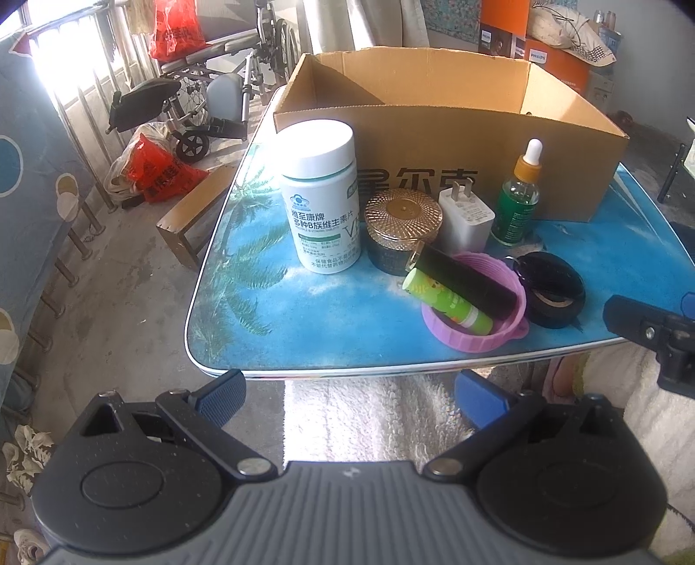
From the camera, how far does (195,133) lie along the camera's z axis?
4.179 feet

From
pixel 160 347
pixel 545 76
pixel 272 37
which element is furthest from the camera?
pixel 272 37

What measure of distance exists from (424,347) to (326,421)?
3.27 inches

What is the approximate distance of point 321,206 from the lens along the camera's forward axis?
0.200 metres

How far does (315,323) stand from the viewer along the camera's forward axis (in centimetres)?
23.4

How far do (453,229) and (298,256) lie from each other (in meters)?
0.124

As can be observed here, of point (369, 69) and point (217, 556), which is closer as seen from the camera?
point (217, 556)

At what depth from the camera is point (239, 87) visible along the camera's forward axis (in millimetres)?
904

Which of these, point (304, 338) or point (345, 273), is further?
point (345, 273)

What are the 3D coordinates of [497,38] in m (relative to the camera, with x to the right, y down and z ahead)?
(0.724, -1.270, 1.092)

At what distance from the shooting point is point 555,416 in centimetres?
7.5

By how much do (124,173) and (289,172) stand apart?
4.593 ft

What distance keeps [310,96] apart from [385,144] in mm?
183

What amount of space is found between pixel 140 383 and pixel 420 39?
170.4 cm

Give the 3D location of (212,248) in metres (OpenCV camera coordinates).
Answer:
(-0.131, -0.045, 0.286)

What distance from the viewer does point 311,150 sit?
0.174 metres

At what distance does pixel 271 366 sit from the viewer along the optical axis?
21.6 cm

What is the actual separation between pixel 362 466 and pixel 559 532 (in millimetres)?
43

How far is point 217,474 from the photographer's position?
0.184 ft

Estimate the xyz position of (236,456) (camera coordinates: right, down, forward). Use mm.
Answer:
(-25, 36, 63)

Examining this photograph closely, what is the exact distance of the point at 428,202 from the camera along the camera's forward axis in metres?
0.235

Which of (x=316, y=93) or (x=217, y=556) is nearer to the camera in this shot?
(x=217, y=556)

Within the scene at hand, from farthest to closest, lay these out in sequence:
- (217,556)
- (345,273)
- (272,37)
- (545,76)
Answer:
1. (272,37)
2. (545,76)
3. (345,273)
4. (217,556)
